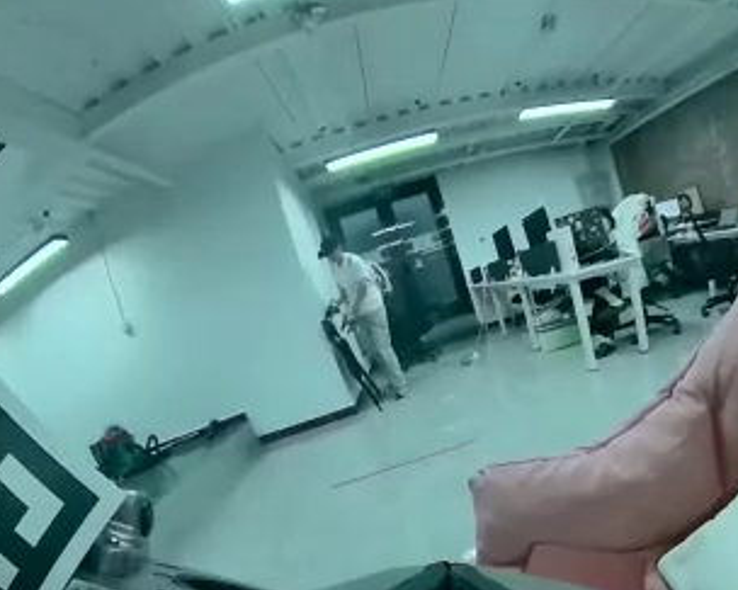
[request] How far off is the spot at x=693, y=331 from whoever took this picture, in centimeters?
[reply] 219.9 cm
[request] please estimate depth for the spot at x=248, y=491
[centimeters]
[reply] 231.2 cm
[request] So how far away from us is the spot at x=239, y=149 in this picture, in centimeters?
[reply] 354.1 cm
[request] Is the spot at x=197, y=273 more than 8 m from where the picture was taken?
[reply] no
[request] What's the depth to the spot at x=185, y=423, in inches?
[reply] 136.0 in
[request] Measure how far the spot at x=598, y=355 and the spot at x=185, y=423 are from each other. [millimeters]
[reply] 3866 mm
